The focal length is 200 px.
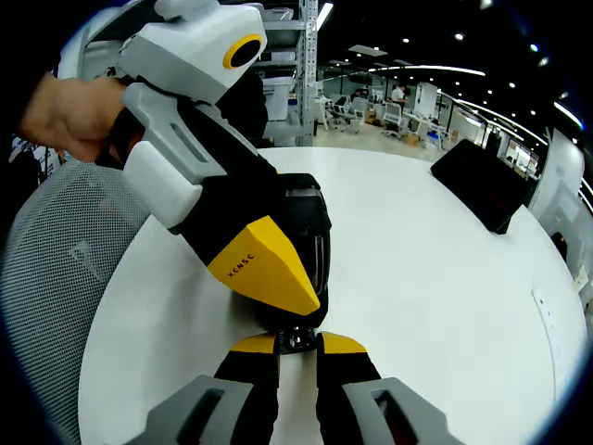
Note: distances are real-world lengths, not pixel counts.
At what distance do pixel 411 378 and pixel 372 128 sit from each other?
4.80 meters

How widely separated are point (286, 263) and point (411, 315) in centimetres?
13.2

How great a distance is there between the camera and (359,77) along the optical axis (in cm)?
372.3

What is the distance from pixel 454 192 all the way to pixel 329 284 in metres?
0.36

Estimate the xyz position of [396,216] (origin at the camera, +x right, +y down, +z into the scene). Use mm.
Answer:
(130, -26, 240)

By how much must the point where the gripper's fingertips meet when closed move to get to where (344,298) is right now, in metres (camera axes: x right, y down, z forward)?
(0.033, -0.010, 0.026)

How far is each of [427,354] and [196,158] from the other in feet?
0.63

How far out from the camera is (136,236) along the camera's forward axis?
0.20m

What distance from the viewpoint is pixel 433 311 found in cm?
13.7

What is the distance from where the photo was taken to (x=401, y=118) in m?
3.20

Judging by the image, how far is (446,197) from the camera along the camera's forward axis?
29.7 cm

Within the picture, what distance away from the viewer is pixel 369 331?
0.13m

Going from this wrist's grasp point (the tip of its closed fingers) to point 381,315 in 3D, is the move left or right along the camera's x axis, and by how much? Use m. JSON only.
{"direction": "right", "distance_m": 0.063}

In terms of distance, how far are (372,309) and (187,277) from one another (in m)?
0.17

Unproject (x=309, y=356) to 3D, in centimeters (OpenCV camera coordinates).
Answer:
(0.7, 8.3, 11.7)

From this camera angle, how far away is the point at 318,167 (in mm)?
346

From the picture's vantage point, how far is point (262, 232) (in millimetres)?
72

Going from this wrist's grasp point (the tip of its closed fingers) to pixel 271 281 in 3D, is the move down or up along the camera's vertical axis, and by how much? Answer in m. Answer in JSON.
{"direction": "up", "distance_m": 0.044}

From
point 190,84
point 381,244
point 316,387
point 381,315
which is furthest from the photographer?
point 381,244

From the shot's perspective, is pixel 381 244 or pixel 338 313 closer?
pixel 338 313

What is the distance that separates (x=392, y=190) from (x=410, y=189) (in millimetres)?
47

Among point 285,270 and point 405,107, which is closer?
point 285,270

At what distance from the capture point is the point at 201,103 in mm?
92

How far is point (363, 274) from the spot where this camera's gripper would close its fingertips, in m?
0.08

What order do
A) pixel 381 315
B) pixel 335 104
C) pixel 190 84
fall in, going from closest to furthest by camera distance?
pixel 190 84 → pixel 381 315 → pixel 335 104

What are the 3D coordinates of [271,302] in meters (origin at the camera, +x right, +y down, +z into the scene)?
(-0.012, 0.029, 0.080)

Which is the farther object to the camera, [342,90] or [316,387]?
[342,90]
